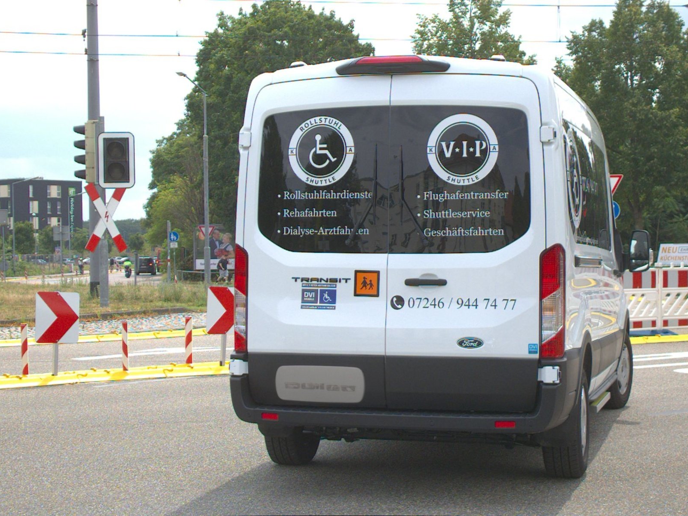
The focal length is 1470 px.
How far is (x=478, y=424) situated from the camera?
26.3 feet

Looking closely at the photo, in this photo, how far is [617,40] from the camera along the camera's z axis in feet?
191

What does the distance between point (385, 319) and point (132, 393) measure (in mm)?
6066

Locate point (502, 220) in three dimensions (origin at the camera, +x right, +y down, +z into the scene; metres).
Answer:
(0.85, -0.20, 7.95)

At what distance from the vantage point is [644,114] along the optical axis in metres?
54.5

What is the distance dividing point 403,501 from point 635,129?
49.4 metres

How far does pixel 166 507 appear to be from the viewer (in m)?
8.12

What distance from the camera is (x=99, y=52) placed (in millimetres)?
32060

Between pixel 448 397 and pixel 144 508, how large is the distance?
5.76 ft

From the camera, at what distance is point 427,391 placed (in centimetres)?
797

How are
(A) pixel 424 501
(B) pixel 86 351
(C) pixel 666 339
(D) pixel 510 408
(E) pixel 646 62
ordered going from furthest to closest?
1. (E) pixel 646 62
2. (C) pixel 666 339
3. (B) pixel 86 351
4. (A) pixel 424 501
5. (D) pixel 510 408

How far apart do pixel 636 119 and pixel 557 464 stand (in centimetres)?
4875

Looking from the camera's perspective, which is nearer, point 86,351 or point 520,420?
point 520,420

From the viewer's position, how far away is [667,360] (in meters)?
17.8

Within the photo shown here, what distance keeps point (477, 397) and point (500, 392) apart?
0.14 metres

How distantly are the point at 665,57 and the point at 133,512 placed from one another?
163ft

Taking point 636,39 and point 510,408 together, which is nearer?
point 510,408

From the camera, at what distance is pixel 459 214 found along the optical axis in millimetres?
8004

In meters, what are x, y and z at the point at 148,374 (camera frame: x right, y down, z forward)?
(-1.99, 1.18, 15.03)

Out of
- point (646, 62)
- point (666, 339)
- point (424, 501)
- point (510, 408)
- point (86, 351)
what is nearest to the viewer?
point (510, 408)

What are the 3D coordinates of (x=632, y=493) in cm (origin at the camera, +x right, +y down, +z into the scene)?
(169, 137, 866)

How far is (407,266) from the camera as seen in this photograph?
8007 millimetres

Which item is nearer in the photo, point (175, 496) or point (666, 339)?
point (175, 496)
